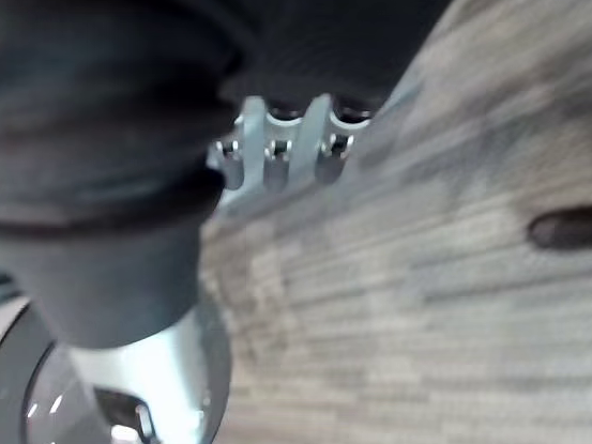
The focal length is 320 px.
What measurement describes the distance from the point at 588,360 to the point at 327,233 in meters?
0.496

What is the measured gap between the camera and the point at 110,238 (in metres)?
0.058

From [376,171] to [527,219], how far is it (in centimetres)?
25.2

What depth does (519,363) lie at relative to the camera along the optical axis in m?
0.635

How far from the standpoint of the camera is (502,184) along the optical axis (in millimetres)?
558

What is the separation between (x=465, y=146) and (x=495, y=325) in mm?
338

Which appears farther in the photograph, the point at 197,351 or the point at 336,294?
the point at 336,294

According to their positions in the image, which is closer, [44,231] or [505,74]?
[44,231]

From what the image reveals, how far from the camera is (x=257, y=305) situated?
93.5 cm

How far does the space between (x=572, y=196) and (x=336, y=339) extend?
1.825ft

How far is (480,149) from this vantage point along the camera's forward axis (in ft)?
1.820

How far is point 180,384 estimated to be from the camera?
0.279 feet

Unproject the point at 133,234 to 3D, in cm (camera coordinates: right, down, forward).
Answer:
(-3.1, 0.2, 5.9)

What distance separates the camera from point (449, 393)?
72.9cm

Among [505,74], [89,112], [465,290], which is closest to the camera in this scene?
[89,112]

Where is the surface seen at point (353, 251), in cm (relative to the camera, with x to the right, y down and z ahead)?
(12.3, 6.5, 72.3)

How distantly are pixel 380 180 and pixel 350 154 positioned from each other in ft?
0.251

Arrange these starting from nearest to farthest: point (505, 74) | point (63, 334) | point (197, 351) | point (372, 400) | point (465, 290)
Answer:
point (63, 334) < point (197, 351) < point (505, 74) < point (465, 290) < point (372, 400)

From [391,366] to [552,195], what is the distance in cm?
48.5

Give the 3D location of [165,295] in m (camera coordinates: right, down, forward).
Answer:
(-0.030, 0.017, 0.072)

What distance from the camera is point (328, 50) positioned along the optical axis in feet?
0.228

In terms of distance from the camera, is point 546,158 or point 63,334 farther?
point 546,158

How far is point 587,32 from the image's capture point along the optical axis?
0.454m
